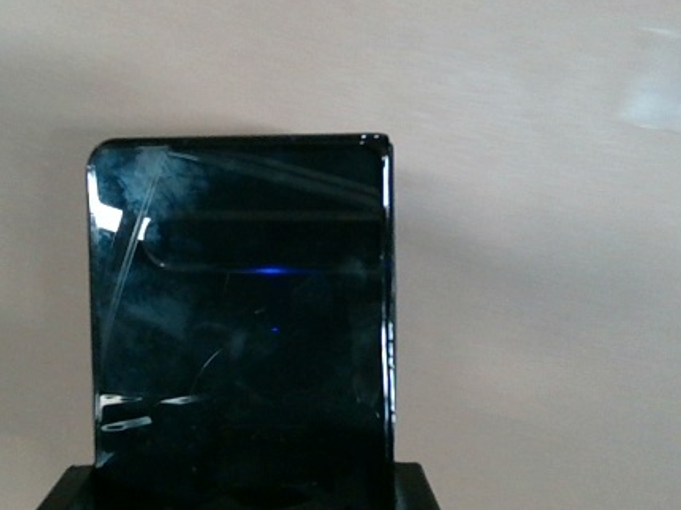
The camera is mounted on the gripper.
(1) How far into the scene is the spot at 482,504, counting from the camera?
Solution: 0.231 m or so.
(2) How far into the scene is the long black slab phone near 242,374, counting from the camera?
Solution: 0.138 m or so.
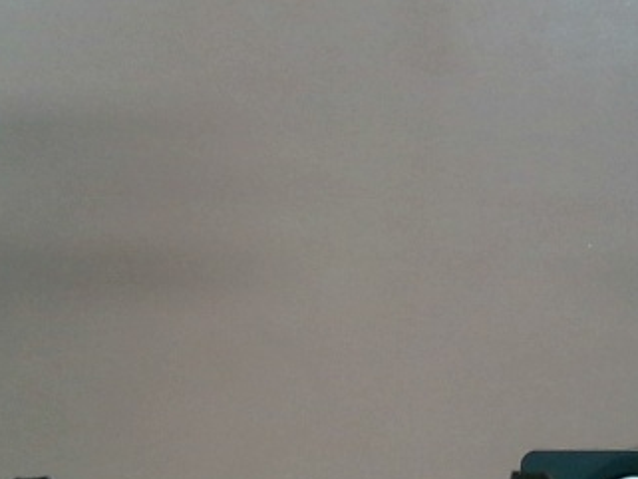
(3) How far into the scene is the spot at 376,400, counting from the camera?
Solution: 0.574 m or so.
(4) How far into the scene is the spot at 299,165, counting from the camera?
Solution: 0.527 m or so.
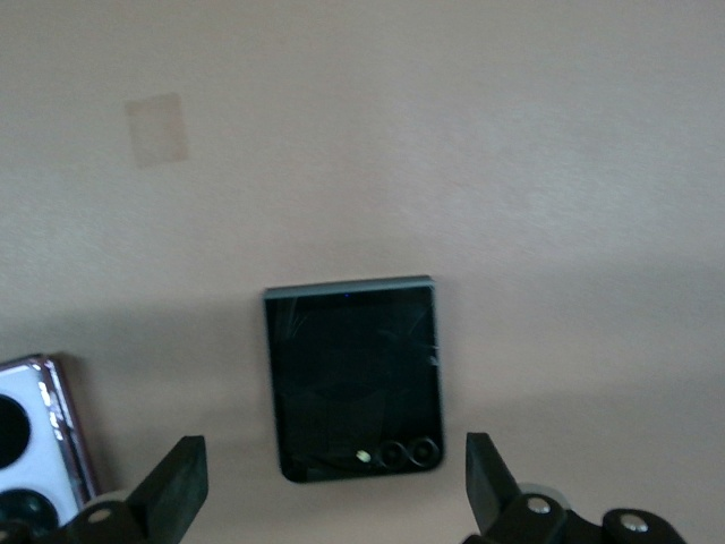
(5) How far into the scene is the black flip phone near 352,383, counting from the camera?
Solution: 0.187 m or so.
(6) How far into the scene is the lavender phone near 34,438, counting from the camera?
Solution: 0.179 m or so.
